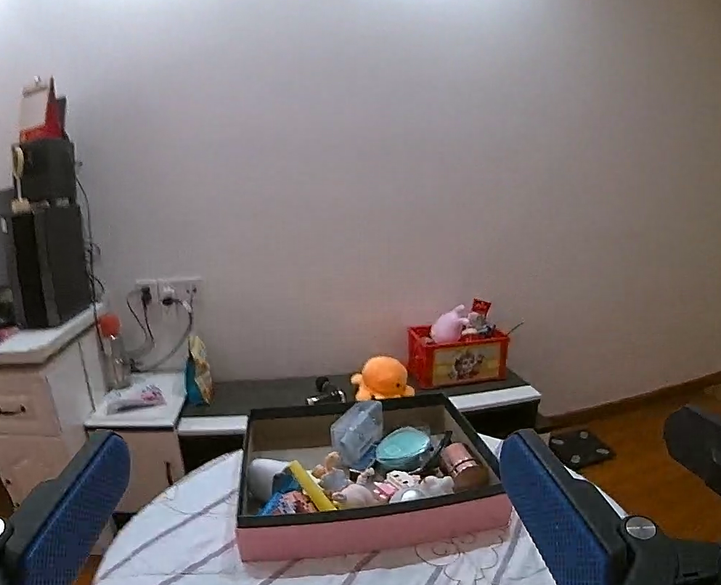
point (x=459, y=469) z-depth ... 46.2 centimeters
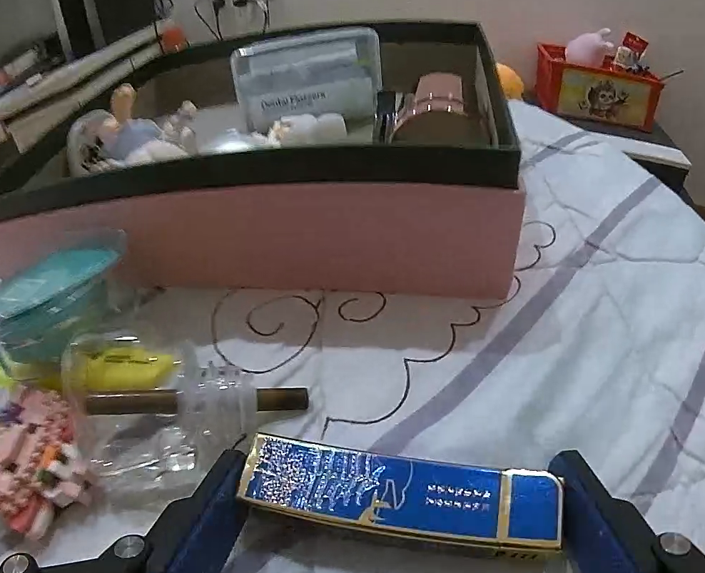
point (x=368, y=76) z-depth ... 25.3 centimeters
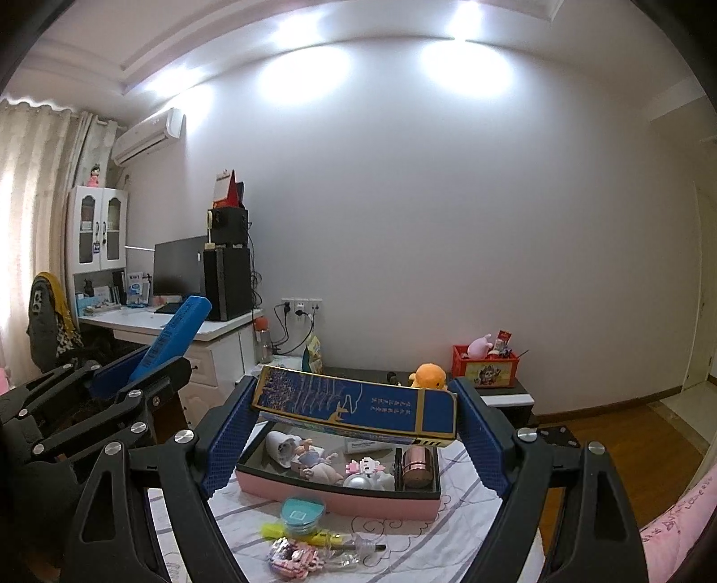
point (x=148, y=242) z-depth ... 170.5 centimeters
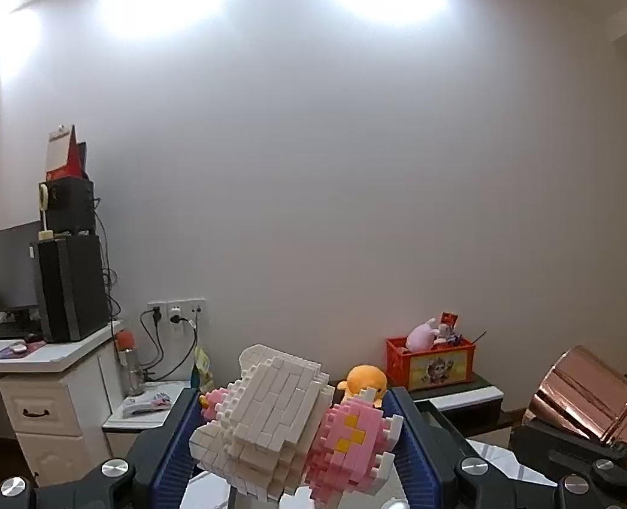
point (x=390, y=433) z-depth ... 8.8 centimeters
